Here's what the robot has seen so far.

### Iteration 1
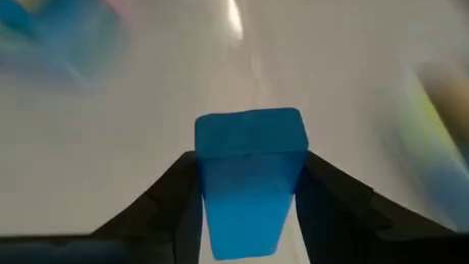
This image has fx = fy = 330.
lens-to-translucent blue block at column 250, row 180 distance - 3.8 inches
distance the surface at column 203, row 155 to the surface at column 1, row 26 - 11.9 inches

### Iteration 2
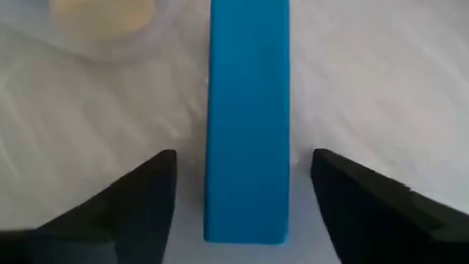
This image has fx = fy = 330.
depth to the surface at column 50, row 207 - 4.1 inches
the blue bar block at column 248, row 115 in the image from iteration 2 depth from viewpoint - 3.7 inches

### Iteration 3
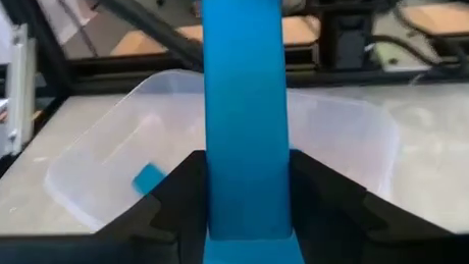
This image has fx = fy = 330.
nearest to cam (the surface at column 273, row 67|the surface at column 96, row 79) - The surface at column 273, row 67

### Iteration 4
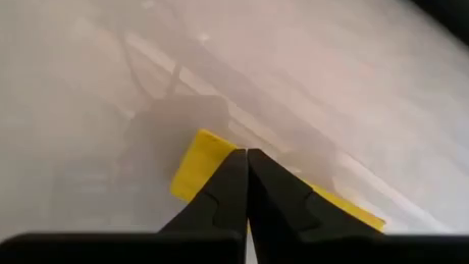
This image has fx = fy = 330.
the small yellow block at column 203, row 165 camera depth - 4.2 inches

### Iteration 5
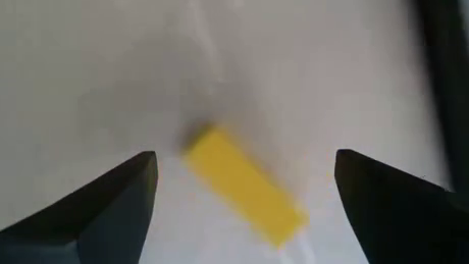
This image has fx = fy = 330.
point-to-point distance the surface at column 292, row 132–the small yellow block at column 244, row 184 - 1.6 inches
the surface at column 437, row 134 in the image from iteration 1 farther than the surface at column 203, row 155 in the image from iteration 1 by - 6.2 inches
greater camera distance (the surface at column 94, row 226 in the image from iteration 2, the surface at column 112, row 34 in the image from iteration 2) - The surface at column 112, row 34 in the image from iteration 2
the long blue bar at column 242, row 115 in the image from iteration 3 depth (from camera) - 3.8 inches
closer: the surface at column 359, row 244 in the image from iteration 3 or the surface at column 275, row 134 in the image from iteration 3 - The surface at column 359, row 244 in the image from iteration 3
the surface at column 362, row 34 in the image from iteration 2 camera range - 4.3 inches
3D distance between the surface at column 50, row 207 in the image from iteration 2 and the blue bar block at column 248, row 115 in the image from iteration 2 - 2.8 inches
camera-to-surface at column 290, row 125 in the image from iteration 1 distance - 3.6 inches
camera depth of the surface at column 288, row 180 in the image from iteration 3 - 3.8 inches
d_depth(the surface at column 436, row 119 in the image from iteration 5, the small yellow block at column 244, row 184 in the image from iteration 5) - 1.1 inches
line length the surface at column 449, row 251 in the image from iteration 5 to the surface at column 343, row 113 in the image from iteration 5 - 5.3 inches
